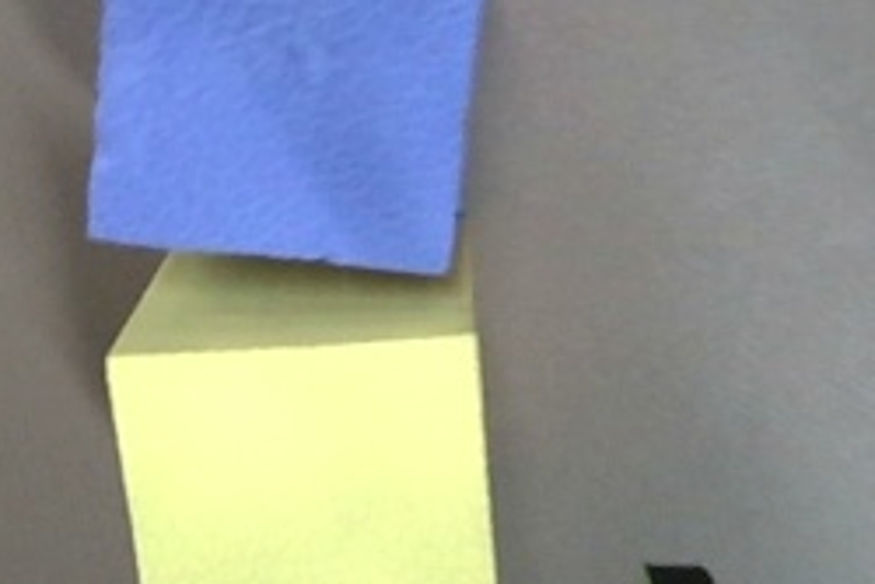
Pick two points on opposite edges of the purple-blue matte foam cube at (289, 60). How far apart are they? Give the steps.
Actual size ≈ 5.7 cm
Endpoints: (102, 43), (472, 78)
Size in the image = sqrt((472 - 102)^2 + (78 - 43)^2) = 372 px
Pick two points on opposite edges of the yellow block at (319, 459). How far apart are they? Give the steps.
Actual size ≈ 5.9 cm
Endpoints: (124, 475), (483, 447)
Size in the image = sqrt((483 - 124)^2 + (475 - 447)^2) = 360 px
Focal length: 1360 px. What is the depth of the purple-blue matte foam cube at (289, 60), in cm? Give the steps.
Distance = focal length * actual size / size in the image = 1360 * 5.7 / 372 = 20.8 cm
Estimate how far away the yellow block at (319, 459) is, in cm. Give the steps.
Distance = focal length * actual size / size in the image = 1360 * 5.9 / 360 = 22.3 cm
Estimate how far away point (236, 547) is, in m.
0.226
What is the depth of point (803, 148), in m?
0.268
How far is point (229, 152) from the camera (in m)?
0.214
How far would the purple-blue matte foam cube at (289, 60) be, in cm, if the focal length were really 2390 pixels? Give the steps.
Distance = focal length * actual size / size in the image = 2390 * 5.7 / 372 = 36.6 cm
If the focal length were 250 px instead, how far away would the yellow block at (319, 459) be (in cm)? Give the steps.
Distance = focal length * actual size / size in the image = 250 * 5.9 / 360 = 4.1 cm
